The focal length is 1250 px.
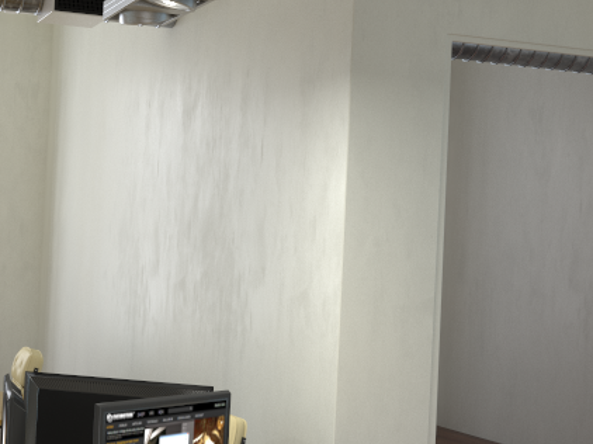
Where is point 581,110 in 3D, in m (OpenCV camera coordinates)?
(2.71, -1.08, 12.42)

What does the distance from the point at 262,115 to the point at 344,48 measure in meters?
1.10

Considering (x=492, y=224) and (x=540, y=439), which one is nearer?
(x=540, y=439)

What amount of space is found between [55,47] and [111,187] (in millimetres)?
2837

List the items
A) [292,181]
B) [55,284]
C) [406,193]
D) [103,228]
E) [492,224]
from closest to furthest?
1. [406,193]
2. [292,181]
3. [103,228]
4. [55,284]
5. [492,224]

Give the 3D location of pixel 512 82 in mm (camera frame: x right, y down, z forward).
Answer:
(2243, -1474, 13509)

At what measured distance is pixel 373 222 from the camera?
645 cm

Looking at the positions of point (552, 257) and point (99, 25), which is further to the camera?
point (552, 257)

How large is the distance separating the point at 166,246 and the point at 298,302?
2.35 metres

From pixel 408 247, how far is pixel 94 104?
5.21 metres

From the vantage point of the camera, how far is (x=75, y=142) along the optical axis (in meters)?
11.6

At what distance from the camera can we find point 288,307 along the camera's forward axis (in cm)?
694

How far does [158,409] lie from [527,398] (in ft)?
29.7

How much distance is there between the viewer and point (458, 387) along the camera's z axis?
14.1m

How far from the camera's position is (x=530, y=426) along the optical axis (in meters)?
12.9

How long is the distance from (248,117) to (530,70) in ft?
20.5

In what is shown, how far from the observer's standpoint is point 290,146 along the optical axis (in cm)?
705

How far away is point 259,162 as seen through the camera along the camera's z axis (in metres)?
7.44

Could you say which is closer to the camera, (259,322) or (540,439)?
(259,322)

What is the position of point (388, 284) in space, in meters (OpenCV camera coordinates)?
(0.46, 0.32, 6.48)

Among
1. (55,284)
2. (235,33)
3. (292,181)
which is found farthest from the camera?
(55,284)

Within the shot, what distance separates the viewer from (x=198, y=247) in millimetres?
8324

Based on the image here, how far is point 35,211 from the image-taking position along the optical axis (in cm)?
1265
